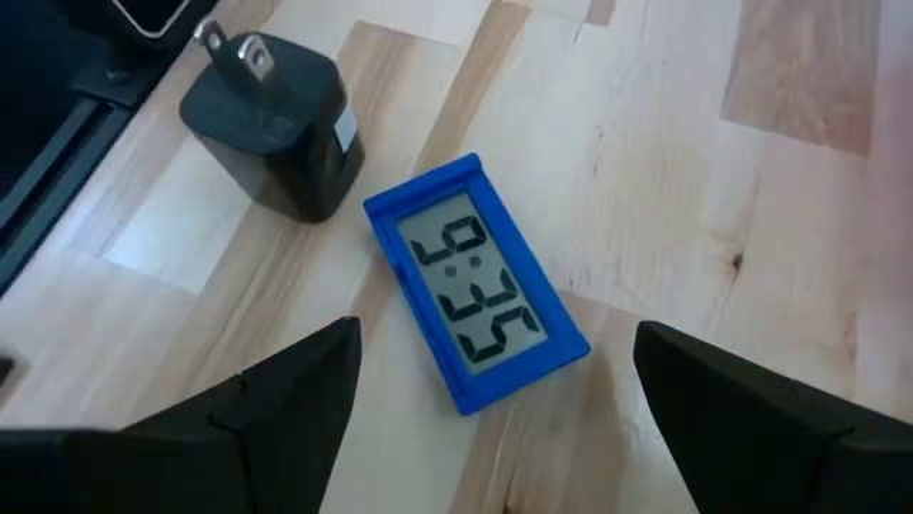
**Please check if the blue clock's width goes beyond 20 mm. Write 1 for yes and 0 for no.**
1

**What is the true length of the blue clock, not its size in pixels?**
61 mm.

